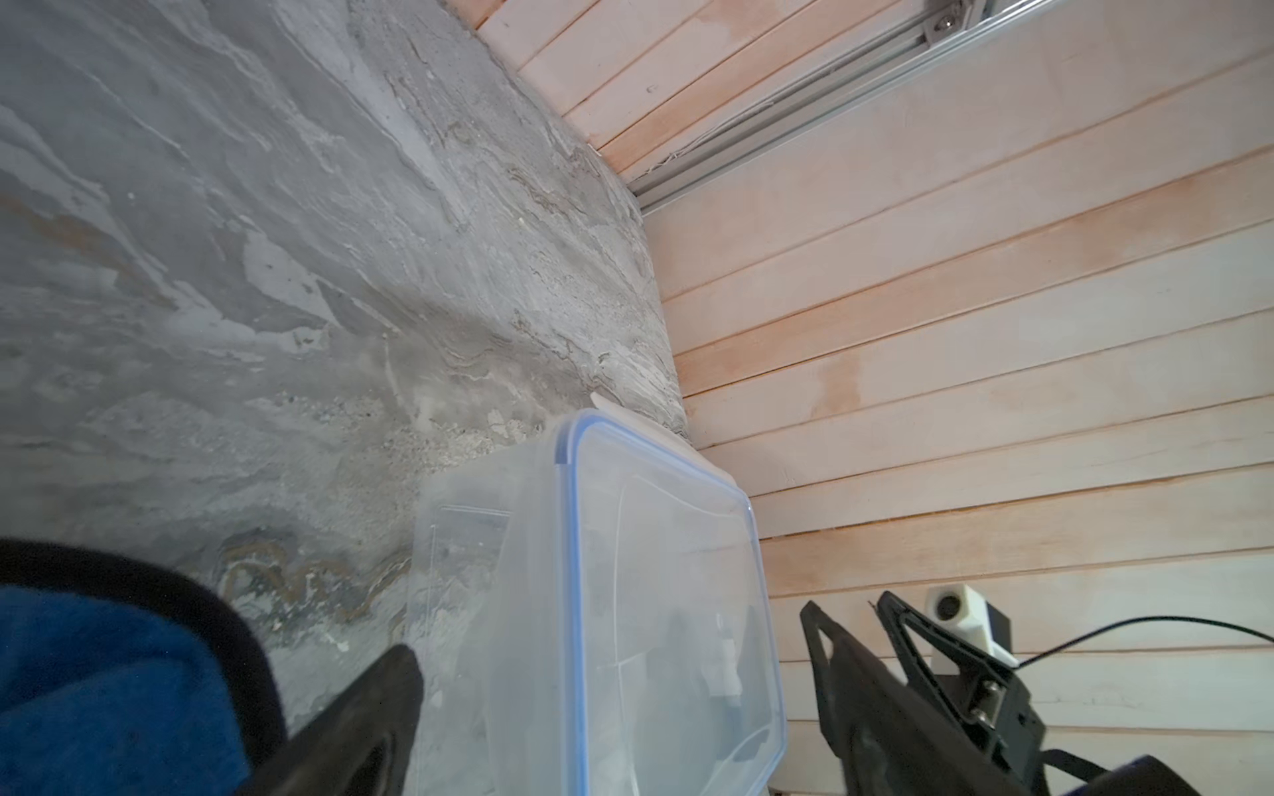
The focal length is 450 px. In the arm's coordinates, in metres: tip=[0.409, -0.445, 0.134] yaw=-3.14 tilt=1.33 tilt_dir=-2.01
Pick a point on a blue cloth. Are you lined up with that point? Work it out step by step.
Blue cloth: at (117, 711)
Going straight down, the gripper lands at: (319, 685)
Error right in the picture ≈ -0.054 m
Error up in the picture ≈ -0.009 m
Picture right, in the arm's axes = (cos(yaw), sin(yaw)) = (cos(-3.14), sin(-3.14)) = (-1.000, -0.002)
Picture up, in the arm's axes = (-sin(yaw), cos(yaw)) = (0.002, -1.000)
Move = error right × picture right + error up × picture up = -0.054 × (-1.000, -0.002) + (-0.009) × (0.002, -1.000) = (0.054, 0.009) m
Target = tip + move = (0.409, -0.445) + (0.054, 0.009) = (0.463, -0.436) m
Length of the move = √(0.054² + 0.009²) = 0.055 m
Lined up (within 0.02 m)? 0.055 ≥ 0.02, so no
